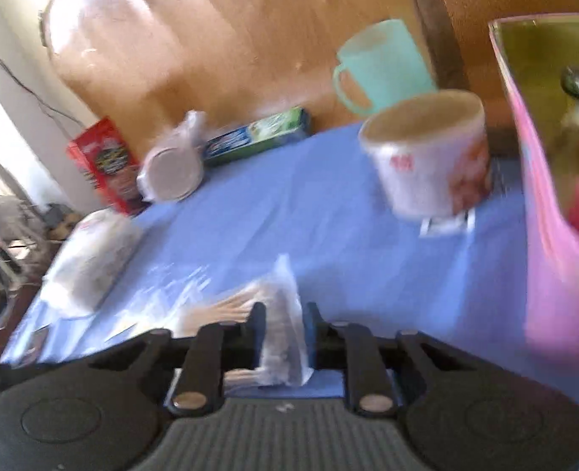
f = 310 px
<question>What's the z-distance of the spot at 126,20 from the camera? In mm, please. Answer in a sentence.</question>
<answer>The spot at 126,20 appears at a camera distance of 410 millimeters.</answer>
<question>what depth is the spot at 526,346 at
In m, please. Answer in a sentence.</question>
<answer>Seen from the camera, the spot at 526,346 lies at a depth of 0.096 meters.</answer>
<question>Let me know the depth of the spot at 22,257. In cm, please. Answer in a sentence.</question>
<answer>The spot at 22,257 sits 65.5 centimeters from the camera.</answer>
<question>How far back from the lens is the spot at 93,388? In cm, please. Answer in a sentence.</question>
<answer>From the viewpoint of this photo, the spot at 93,388 is 5.5 centimeters away.</answer>
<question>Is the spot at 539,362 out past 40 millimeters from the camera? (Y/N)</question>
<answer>Y</answer>
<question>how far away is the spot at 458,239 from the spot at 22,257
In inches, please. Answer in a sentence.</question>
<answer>The real-world distance between the spot at 22,257 and the spot at 458,239 is approximately 38.7 inches.</answer>
